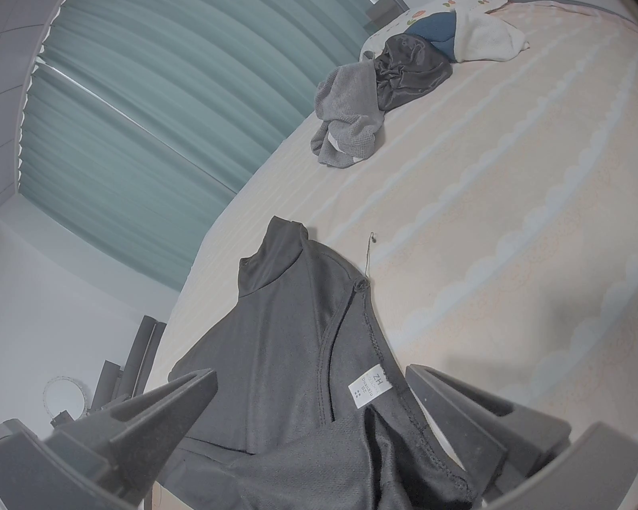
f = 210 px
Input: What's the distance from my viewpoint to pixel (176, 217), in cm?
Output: ~167.1 cm
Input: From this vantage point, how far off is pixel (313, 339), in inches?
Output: ~7.7 in
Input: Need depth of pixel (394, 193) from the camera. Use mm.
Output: ~228 mm
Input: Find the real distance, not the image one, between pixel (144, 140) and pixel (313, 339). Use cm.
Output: ~192.1 cm
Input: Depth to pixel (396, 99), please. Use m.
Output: ~0.329 m
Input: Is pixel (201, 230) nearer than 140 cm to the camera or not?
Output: No
